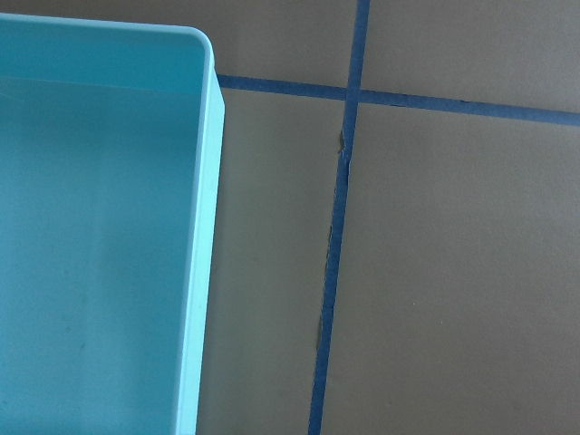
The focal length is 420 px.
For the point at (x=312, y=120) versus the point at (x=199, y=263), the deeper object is the point at (x=312, y=120).
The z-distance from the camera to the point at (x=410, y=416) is 340mm.
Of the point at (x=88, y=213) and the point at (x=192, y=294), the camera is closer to the point at (x=192, y=294).
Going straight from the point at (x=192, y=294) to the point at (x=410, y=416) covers 214mm.
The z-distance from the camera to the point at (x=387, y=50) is 337mm.
